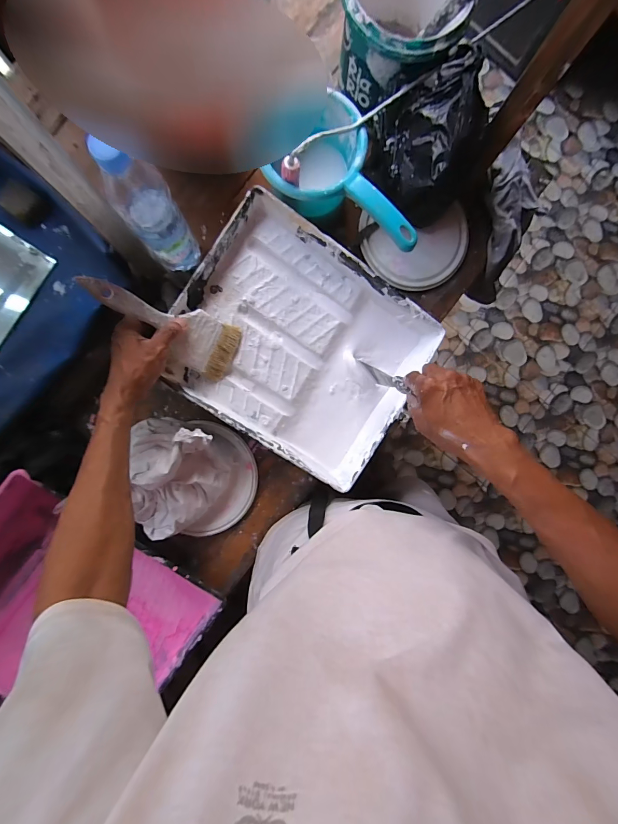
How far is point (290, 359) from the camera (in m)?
0.47
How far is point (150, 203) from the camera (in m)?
0.40
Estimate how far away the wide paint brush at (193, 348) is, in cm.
43.9
